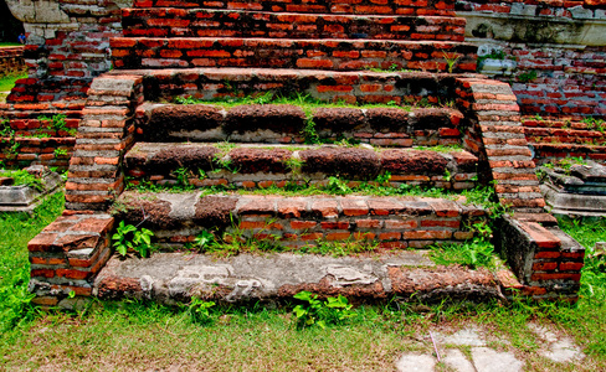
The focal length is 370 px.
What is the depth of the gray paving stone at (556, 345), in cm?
230.3
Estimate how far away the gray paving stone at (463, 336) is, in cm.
236.0
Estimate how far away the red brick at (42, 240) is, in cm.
240.2
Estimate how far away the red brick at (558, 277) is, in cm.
256.1
